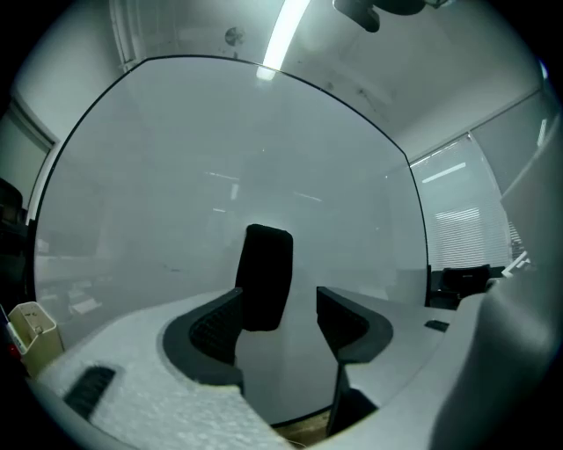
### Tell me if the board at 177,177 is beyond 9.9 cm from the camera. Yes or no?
yes

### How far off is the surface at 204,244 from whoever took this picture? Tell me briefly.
About 13.4 cm.

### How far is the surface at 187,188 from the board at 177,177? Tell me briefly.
Around 2.2 cm.

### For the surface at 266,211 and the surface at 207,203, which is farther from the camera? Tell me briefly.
Probably the surface at 266,211.

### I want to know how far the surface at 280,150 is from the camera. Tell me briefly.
19.5 cm or so.

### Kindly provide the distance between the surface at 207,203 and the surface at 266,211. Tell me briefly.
Around 7.4 cm, point to point.

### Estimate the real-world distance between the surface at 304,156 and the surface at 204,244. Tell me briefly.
~20.4 cm

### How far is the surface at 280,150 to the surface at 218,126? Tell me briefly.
~10.4 cm

